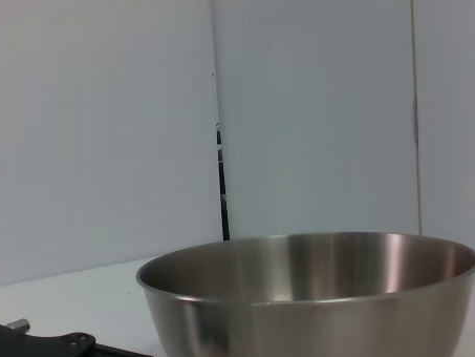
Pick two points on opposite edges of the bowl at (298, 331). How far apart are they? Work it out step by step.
Actual span ≈ 17.5 cm
Edges: (157, 330), (460, 330)
Span in pixels = 460 - 157 = 303 px
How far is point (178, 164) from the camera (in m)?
0.994
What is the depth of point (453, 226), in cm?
69.0
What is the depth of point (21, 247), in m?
0.870
